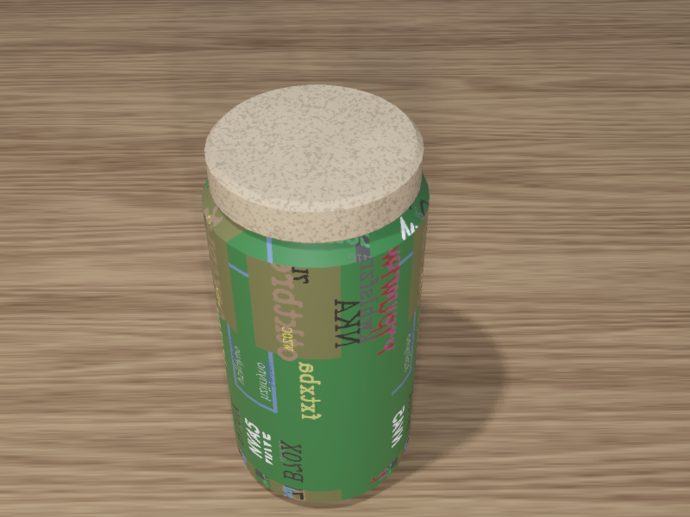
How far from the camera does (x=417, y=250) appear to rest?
0.263 m

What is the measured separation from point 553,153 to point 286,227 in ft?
1.009

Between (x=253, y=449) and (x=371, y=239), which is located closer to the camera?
(x=371, y=239)

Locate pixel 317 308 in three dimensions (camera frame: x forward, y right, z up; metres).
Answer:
(0.252, -0.008, -0.015)

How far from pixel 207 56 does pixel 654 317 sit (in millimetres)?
351

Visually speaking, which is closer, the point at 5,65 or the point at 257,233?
the point at 257,233

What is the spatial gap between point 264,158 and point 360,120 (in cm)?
3.5

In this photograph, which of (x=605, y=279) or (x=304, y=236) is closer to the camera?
(x=304, y=236)

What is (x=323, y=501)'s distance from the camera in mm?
322

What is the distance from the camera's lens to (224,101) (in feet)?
1.797

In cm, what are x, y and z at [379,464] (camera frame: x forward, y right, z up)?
(32.0, 1.3, -7.8)

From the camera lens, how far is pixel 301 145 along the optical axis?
0.825 ft

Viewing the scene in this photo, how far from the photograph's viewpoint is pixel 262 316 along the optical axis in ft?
0.853

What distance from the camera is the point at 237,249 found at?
0.247m

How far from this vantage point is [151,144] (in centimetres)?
51.2

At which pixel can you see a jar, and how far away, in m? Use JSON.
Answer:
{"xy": [317, 283], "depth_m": 0.245}

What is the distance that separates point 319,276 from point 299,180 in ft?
0.092

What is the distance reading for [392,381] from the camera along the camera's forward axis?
11.46 inches
